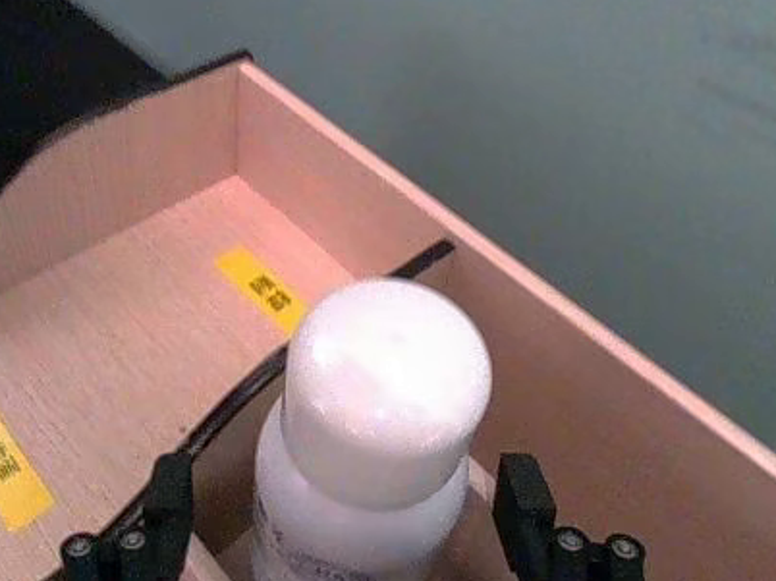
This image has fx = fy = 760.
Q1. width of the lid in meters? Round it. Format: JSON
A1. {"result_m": 0.03}

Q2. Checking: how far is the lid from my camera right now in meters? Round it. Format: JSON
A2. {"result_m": 0.13}

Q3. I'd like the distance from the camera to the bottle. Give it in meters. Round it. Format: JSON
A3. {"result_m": 0.12}

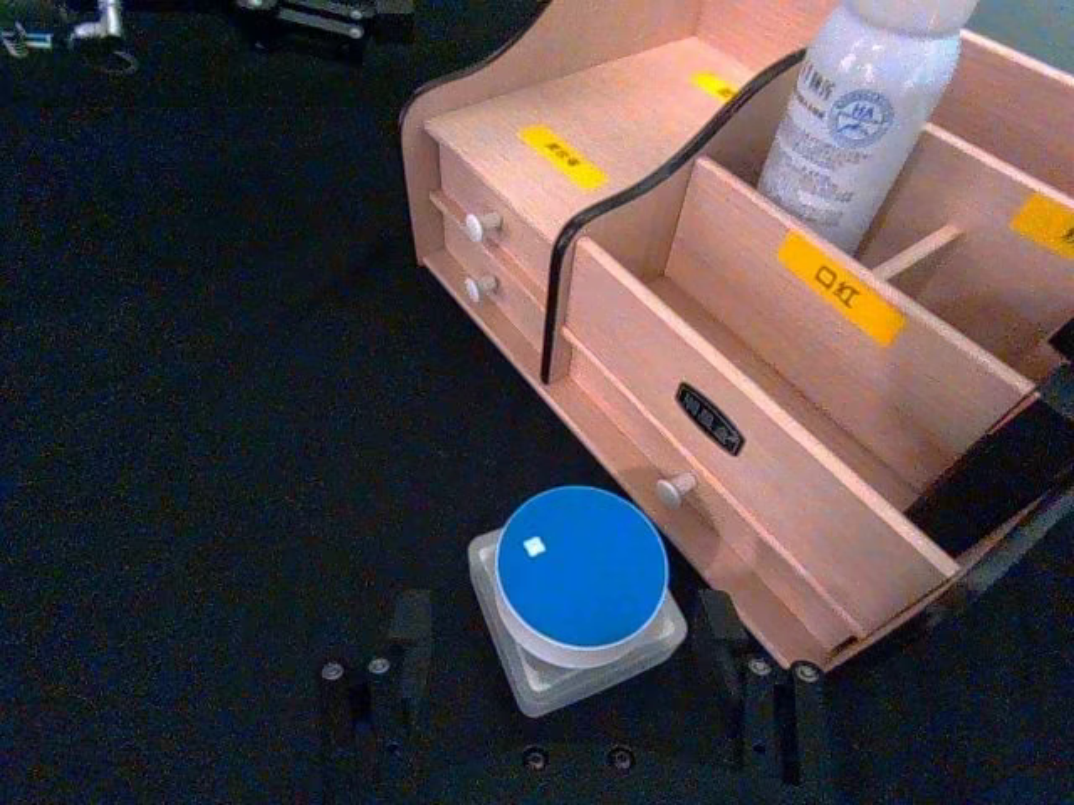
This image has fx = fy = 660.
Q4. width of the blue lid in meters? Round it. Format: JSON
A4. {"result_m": 0.05}

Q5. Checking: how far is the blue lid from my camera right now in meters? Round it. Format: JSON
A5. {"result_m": 0.21}

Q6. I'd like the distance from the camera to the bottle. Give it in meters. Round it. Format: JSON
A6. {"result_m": 0.20}

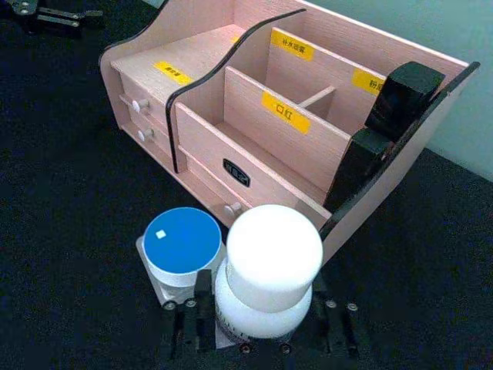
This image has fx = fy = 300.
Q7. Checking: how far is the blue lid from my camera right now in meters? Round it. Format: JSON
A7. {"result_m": 0.21}

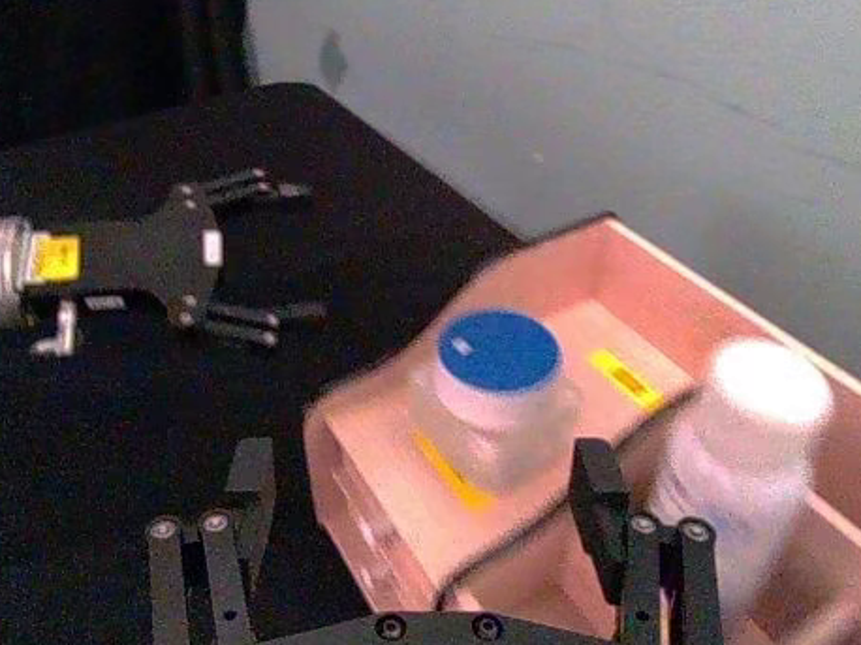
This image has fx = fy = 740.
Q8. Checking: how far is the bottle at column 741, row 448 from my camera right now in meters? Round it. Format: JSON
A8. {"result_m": 0.22}

